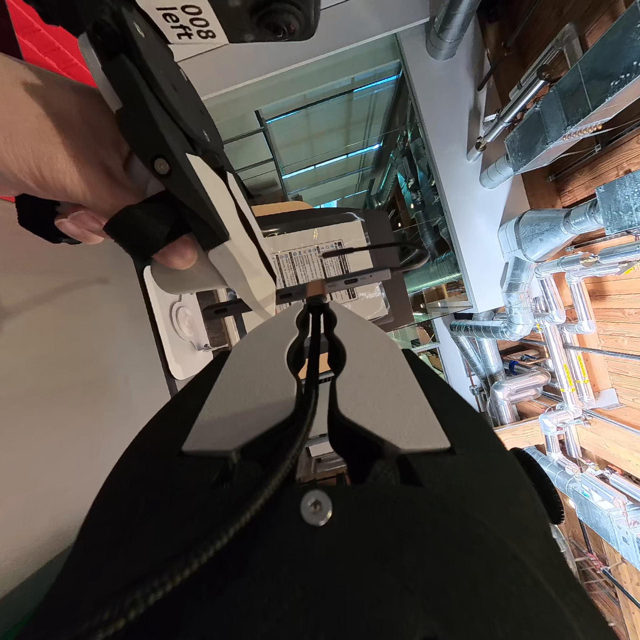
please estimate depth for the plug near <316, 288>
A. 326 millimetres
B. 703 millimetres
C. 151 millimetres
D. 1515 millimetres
C
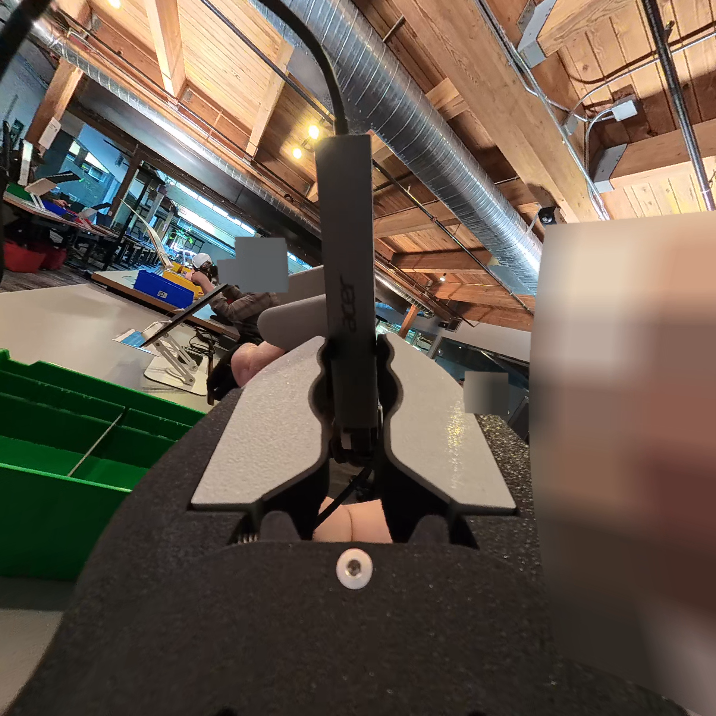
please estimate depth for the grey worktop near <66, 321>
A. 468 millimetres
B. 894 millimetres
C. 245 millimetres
B
